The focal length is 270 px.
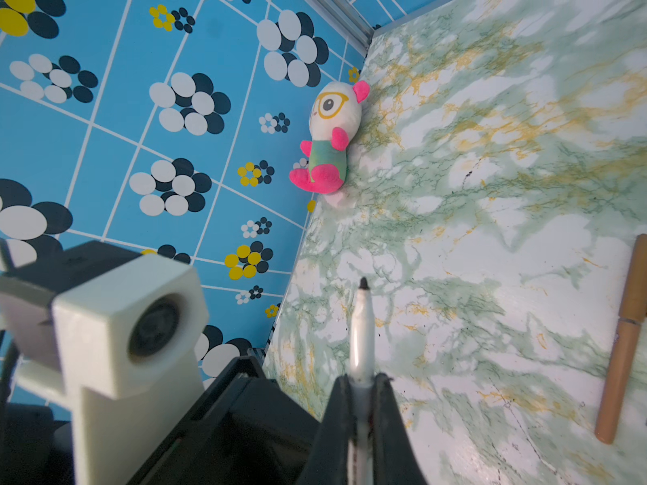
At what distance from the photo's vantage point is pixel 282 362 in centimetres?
54.1

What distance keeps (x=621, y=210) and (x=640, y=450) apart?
15.8 cm

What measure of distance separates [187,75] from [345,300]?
17.52 inches

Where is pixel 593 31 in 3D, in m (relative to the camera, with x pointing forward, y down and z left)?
(0.222, -0.190, -0.256)

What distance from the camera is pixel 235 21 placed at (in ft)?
1.617

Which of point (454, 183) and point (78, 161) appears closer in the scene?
point (454, 183)

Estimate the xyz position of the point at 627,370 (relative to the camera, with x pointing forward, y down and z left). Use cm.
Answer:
(16.2, 8.3, -20.8)

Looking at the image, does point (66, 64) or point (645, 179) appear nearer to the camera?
point (645, 179)

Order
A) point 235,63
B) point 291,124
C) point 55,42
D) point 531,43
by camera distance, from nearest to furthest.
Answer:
point 531,43 < point 55,42 < point 235,63 < point 291,124

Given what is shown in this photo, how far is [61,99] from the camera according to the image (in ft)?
1.400

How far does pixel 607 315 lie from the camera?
181mm

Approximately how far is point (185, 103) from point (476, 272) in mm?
522

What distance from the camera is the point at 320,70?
584 mm

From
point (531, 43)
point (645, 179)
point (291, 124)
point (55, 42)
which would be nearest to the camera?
point (645, 179)

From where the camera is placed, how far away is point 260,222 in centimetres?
61.0

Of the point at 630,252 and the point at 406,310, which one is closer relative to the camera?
the point at 630,252

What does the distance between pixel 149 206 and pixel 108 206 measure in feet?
0.174

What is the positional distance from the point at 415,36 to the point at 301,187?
1.023 feet

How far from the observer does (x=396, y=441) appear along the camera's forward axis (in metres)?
0.065

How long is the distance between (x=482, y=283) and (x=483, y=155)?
13.8 cm

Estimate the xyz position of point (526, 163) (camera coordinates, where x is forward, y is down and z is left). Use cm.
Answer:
(24.9, -7.5, -20.5)

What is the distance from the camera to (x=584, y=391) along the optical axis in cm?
18.4

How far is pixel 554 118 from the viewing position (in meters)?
0.236
